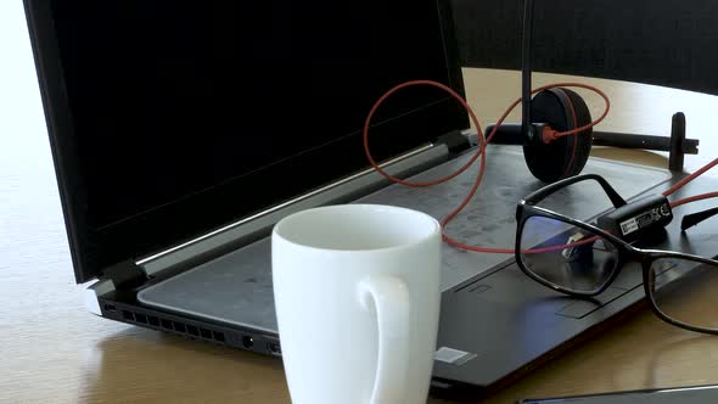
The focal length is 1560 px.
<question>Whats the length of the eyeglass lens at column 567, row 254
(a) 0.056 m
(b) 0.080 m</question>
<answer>(a) 0.056 m</answer>
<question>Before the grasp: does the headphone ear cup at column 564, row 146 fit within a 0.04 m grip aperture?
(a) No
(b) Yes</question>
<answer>(a) No</answer>
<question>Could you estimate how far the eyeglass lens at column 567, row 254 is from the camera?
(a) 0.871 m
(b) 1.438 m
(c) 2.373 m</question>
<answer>(a) 0.871 m</answer>
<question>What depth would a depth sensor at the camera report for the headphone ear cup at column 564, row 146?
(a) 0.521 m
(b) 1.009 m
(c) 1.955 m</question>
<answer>(b) 1.009 m</answer>
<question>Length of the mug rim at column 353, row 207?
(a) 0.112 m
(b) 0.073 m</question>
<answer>(b) 0.073 m</answer>
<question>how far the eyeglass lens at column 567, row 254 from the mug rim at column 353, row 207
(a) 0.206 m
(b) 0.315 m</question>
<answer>(a) 0.206 m</answer>
